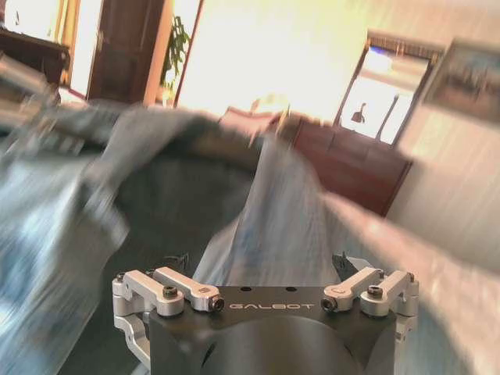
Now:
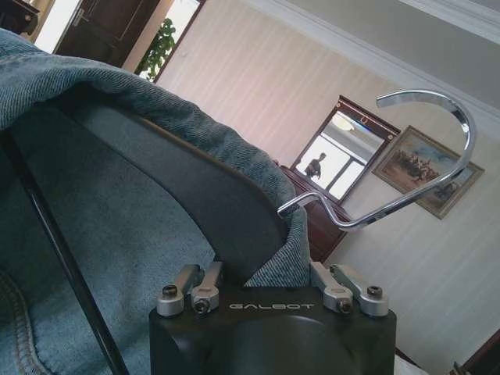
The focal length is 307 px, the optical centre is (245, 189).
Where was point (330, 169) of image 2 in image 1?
[375, 113]
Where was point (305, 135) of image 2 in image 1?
[341, 85]
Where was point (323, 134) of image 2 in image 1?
[359, 79]
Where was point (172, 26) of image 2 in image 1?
[182, 21]
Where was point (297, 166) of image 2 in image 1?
[340, 121]
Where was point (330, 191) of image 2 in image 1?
[381, 138]
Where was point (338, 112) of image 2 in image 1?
[370, 49]
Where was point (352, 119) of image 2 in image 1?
[387, 54]
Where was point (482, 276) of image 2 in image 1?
out of view
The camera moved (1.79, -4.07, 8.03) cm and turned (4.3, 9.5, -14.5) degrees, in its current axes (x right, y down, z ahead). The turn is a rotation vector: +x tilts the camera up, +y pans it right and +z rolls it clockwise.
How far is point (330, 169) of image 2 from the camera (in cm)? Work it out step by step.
Match in image 1: (375, 113)
Lens distortion: small
Corrected for the turn = (375, 113) rotated by (-4.3, -9.5, 14.5) degrees = (329, 167)
Shift in y = 167 - 169 = -2 px, too small to triangulate
Estimated depth: about 332.0 cm
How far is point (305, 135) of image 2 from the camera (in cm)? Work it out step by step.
Match in image 1: (341, 85)
Lens distortion: small
Corrected for the turn = (341, 85) rotated by (-4.3, -9.5, 14.5) degrees = (305, 133)
Shift in y = 133 - 135 = -2 px, too small to triangulate
Estimated depth: about 343.9 cm
